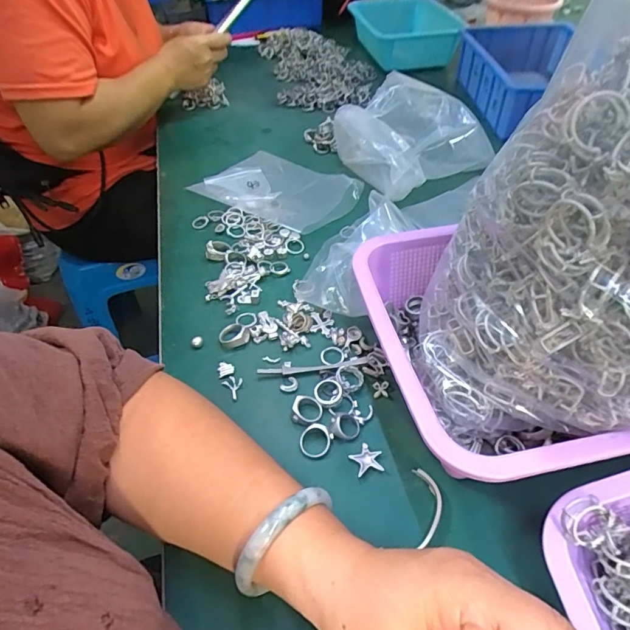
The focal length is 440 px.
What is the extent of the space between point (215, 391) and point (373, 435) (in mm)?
137

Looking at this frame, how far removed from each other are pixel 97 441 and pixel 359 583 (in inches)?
6.19

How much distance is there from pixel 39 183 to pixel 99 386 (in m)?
0.598

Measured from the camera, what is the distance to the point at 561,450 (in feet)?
0.818

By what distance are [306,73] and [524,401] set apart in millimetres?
801

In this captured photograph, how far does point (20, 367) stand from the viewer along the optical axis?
22.6 centimetres

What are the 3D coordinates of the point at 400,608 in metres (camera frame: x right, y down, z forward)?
(0.036, 0.125, 0.186)

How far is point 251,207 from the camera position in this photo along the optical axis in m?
0.541

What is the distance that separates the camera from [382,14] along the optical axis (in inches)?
39.72

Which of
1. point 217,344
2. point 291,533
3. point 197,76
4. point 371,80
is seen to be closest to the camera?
point 291,533

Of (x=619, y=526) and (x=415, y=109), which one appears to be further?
(x=415, y=109)

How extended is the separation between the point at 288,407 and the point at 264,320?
0.320ft

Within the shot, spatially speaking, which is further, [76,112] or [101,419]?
[76,112]

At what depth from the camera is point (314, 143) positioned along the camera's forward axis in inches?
26.61

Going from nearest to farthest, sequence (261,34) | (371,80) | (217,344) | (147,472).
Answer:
(147,472), (217,344), (371,80), (261,34)

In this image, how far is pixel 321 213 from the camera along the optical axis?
1.733 feet

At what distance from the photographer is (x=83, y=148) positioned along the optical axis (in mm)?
603

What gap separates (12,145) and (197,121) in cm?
28.3

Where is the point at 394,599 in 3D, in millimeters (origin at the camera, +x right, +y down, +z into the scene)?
(34, 122, 188)

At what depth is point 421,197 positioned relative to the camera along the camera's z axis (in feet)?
1.858

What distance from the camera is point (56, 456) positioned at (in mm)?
220

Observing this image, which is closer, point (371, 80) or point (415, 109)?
point (415, 109)

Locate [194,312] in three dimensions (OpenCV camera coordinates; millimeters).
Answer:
(-119, -2, 433)
